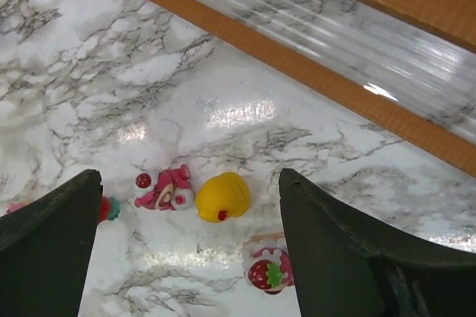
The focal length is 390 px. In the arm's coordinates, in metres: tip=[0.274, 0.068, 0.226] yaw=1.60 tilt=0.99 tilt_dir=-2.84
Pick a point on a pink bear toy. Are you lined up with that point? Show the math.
Pink bear toy: pixel (165, 189)
Going straight down, the gripper lands at: (290, 162)
Offset right in the image: about -0.102 m
Offset up in the image: about -0.022 m
Image right, in the arm's axes = (cos(yaw), sin(yaw)) = (cos(1.60), sin(1.60)) = (-0.029, 1.000)
Image up, in the arm's axes = (-sin(yaw), cos(yaw)) = (-1.000, -0.029)
Move = offset right * image right + offset up * image up = -0.102 * (-0.029, 1.000) + (-0.022) * (-1.000, -0.029) = (0.025, -0.101) m
Goal = tip + move = (0.274, 0.068) + (0.025, -0.101) = (0.299, -0.033) m
Length of the move = sqrt(0.025^2 + (-0.101)^2) = 0.104 m
Lined up (within 0.02 m)? 0.104 >= 0.02, so no
